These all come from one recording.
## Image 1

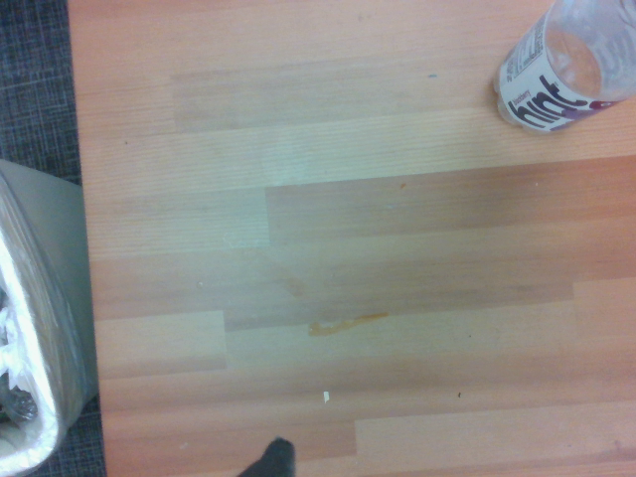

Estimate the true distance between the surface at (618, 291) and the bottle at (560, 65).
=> 192mm
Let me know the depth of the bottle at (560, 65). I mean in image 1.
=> 330mm
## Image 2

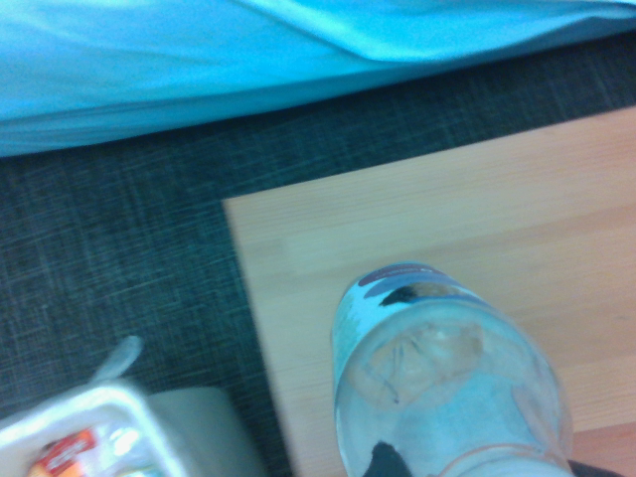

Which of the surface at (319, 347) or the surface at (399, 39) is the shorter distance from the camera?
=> The surface at (319, 347)
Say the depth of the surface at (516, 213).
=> 447mm
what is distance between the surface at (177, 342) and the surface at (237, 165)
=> 303mm
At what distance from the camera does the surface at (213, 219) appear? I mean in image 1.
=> 445mm
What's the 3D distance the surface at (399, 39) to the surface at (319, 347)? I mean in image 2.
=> 380mm
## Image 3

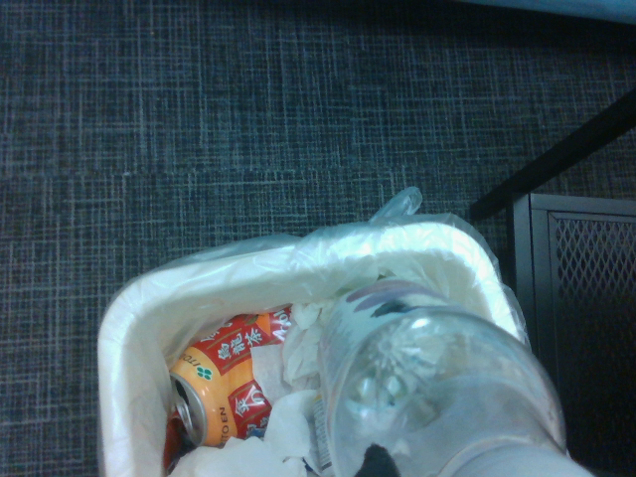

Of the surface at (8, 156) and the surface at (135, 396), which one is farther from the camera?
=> The surface at (8, 156)
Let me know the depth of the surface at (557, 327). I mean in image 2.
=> 433mm
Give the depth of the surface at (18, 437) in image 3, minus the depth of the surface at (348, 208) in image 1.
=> 230mm
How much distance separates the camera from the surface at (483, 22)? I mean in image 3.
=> 874mm
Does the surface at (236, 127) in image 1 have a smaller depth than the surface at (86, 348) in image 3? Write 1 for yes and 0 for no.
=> 1
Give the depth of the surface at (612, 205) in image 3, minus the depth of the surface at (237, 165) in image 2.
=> -274mm
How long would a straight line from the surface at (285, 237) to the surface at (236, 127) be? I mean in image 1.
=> 89mm
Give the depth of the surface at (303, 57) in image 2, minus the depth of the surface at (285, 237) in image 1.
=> 225mm
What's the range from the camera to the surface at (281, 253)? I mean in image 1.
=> 443mm
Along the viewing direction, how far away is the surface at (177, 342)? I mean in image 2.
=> 960mm
